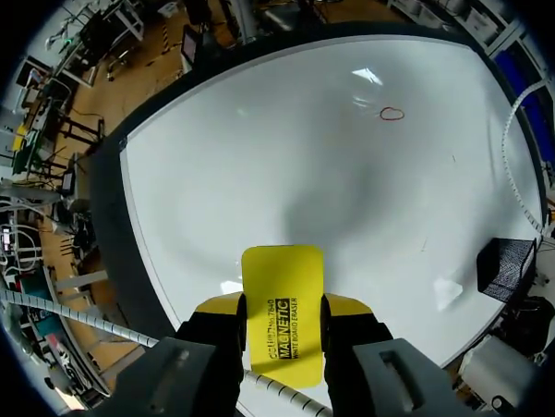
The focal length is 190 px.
Operator: Checking: how far is pixel x=429, y=154 from my camera right now? Report lengths in centimeters. Format: JSON
Robot: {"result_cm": 18.5}
Operator: Does pixel x=281, y=155 lie beyond 40 centimetres of the camera? Format: JSON
Robot: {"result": false}
Operator: Estimate how far from the lens pixel x=287, y=186 is. Report lengths in centimeters. Format: JSON
Robot: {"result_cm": 20.2}
Operator: Do you think pixel x=189, y=79 or pixel x=371, y=112 is closer to the camera? Format: JSON
Robot: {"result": "pixel x=371, y=112"}
Operator: In three-dimensional space, how far apart are pixel x=371, y=112 and pixel x=287, y=186? Report lengths in centimeters. Format: JSON
Robot: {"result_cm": 14.0}
Operator: Pixel x=355, y=111 is how far from the camera? Report lengths in centimeters. Format: JSON
Robot: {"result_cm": 19.9}
Operator: Estimate how far from the lens pixel x=332, y=51 is. Report lengths in centimeters. Format: JSON
Robot: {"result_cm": 20.6}
